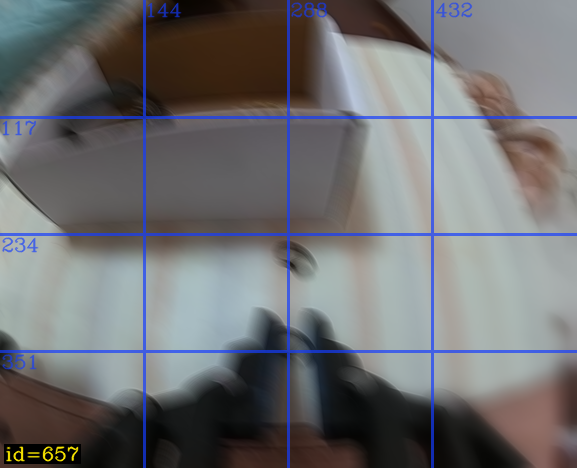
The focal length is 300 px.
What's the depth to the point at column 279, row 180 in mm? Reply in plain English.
Its depth is about 124 mm.
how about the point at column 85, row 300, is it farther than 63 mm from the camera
yes
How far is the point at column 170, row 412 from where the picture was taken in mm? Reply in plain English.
67 mm from the camera.
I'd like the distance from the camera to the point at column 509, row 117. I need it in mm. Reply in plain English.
Close to 567 mm.
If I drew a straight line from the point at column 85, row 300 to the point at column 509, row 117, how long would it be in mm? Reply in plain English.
883 mm or so.
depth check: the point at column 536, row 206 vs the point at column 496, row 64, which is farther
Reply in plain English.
The point at column 496, row 64 is farther.
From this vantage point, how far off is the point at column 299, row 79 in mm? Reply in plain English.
Around 199 mm.
